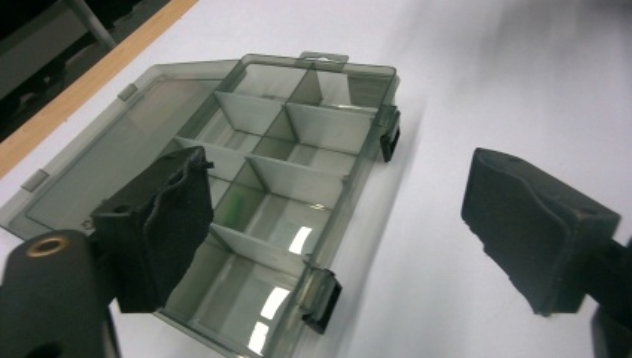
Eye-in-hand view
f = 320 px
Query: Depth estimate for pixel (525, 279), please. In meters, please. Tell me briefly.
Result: Pixel (525, 279) appears at a camera distance of 0.078 m.
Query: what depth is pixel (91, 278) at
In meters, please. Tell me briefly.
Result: Measured from the camera, pixel (91, 278) is 0.059 m away.
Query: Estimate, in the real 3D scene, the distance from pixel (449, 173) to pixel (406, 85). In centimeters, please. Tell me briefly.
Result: The estimated distance from pixel (406, 85) to pixel (449, 173) is 9.7 cm.
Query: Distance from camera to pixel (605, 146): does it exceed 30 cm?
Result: No
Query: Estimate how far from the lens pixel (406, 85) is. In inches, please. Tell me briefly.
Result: Seen from the camera, pixel (406, 85) lies at a depth of 10.8 in.
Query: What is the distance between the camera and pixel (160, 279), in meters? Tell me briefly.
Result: The depth of pixel (160, 279) is 0.074 m.
